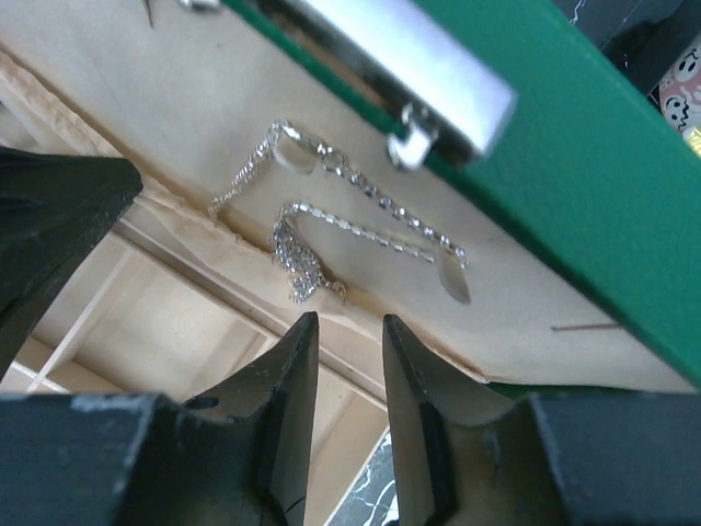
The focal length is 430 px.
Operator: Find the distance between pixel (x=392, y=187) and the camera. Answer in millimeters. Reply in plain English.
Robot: Looking through the camera, pixel (x=392, y=187) is about 84mm away.
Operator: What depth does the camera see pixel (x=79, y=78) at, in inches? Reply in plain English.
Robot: Seen from the camera, pixel (x=79, y=78) lies at a depth of 4.6in.
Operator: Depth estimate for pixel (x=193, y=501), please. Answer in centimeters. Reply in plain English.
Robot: The distance from the camera to pixel (x=193, y=501) is 4.4cm.
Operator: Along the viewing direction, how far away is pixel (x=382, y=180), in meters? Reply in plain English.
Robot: In camera coordinates, pixel (x=382, y=180) has a depth of 0.084m.
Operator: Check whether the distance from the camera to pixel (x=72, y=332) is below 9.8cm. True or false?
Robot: false
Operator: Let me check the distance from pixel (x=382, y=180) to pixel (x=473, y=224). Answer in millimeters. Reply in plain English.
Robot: The Euclidean distance from pixel (x=382, y=180) to pixel (x=473, y=224) measures 19mm.
